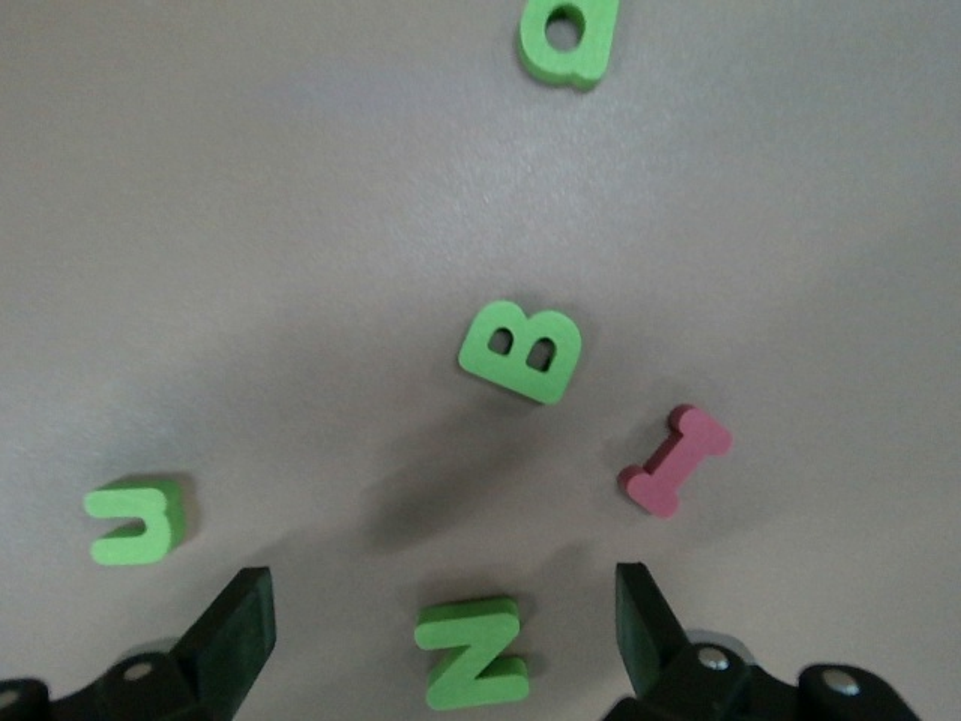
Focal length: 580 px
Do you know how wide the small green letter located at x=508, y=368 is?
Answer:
2.2 cm
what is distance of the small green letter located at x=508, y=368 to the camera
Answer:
16.1 cm
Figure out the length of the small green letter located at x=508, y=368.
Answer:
3.1 cm
